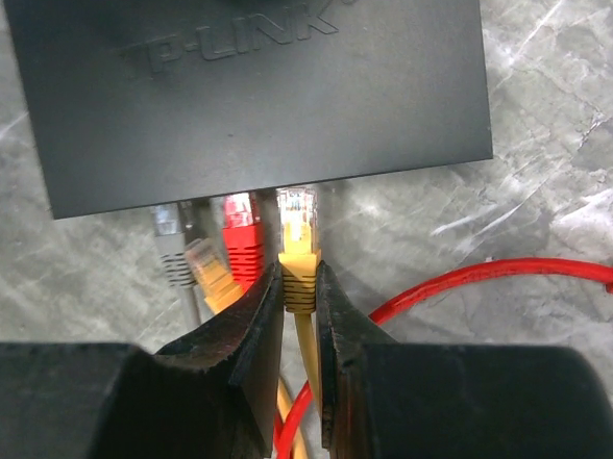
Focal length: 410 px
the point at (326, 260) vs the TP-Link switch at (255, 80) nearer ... The TP-Link switch at (255, 80).
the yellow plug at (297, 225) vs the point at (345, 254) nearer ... The yellow plug at (297, 225).
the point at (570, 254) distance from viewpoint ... 140 millimetres.
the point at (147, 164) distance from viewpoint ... 145 millimetres.
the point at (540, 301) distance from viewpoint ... 145 millimetres.
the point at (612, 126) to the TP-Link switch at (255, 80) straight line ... 117 millimetres.
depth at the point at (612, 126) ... 130 millimetres.
